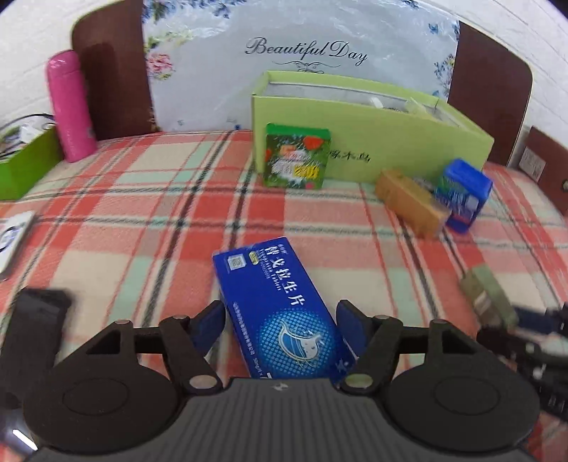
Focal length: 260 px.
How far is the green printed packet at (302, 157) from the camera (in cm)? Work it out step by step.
Real size ≈ 5.8 cm
Endpoints: (265, 154), (327, 159)
Apparent size = √((327 - 265)² + (159 - 154)²) = 62 px
Distance = focal length · real size / apparent size = 260 · 5.8 / 62 = 24.3 cm
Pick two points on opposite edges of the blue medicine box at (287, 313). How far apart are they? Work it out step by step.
Real size ≈ 5.0 cm
Endpoints: (235, 332), (323, 301)
Apparent size = √((323 - 235)² + (332 - 301)²) = 93 px
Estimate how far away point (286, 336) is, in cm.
11.8
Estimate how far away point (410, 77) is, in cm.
31.3
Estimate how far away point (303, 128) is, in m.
0.230
